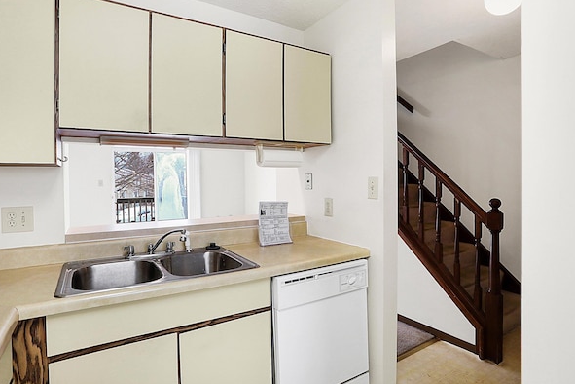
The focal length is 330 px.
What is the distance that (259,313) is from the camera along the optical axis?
1.55 meters

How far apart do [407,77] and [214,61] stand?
3068mm

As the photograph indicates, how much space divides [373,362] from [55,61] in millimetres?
2186

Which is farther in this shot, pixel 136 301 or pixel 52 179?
pixel 52 179

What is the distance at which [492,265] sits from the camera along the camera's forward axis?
2.35 m

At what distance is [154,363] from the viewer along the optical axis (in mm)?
1306

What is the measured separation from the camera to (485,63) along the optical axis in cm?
336

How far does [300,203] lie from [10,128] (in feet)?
5.65

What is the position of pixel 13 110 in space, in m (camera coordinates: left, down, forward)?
(1.10, -0.33, 1.30)

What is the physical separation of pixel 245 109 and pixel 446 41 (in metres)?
1.91

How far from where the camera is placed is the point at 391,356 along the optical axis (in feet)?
6.25

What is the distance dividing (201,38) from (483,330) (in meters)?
2.60

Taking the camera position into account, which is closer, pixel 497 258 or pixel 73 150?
pixel 497 258

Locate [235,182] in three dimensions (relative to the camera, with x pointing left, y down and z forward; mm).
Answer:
(898, -162, 5724)

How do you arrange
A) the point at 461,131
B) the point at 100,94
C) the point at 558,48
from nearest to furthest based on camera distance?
1. the point at 558,48
2. the point at 100,94
3. the point at 461,131

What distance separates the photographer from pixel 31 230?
1.58m

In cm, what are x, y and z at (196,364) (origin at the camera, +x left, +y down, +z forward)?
(39, 73, 139)

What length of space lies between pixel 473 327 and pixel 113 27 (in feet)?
9.46

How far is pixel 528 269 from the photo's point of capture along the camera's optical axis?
0.79 m

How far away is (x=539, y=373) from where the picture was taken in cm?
78

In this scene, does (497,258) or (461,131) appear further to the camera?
(461,131)

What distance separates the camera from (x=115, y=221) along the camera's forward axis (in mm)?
5265

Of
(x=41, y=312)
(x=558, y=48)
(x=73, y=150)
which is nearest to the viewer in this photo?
(x=558, y=48)
